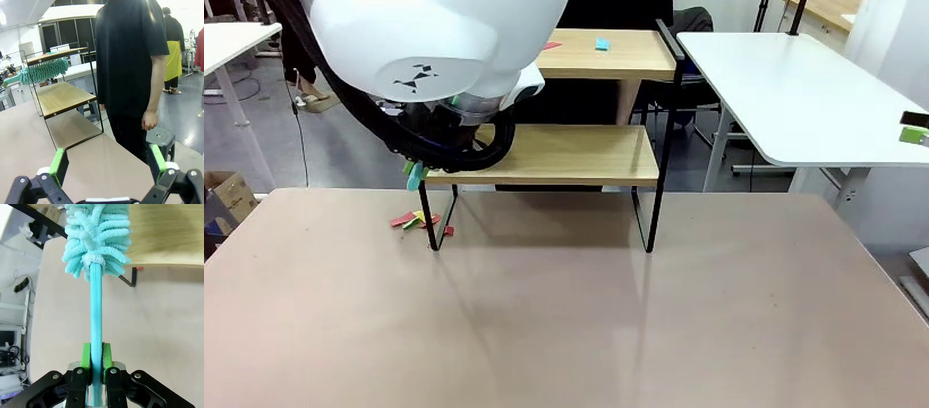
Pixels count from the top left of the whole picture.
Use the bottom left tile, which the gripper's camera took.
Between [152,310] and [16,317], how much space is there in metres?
2.13

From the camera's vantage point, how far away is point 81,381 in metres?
0.09

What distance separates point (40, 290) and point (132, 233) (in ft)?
1.43

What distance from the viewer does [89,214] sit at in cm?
12.4

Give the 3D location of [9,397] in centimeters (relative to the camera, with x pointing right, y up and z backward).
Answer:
(-123.1, -123.1, -155.0)

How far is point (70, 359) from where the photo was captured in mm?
466

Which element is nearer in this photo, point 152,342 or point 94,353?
point 94,353

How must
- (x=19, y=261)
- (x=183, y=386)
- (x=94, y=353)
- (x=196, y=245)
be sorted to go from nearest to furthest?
(x=94, y=353)
(x=196, y=245)
(x=183, y=386)
(x=19, y=261)

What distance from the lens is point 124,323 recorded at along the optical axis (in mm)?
400

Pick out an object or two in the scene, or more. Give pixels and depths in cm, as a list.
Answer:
- duster (96, 289): 12.4 cm

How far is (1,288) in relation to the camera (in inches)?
93.14

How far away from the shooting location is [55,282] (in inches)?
20.90

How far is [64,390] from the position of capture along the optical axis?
0.305 feet

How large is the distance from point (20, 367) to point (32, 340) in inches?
60.28

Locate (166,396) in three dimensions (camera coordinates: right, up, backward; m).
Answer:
(0.040, -0.055, -0.078)

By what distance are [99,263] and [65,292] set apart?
399 mm

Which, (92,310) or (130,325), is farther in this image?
(130,325)

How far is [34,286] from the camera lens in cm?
191.0
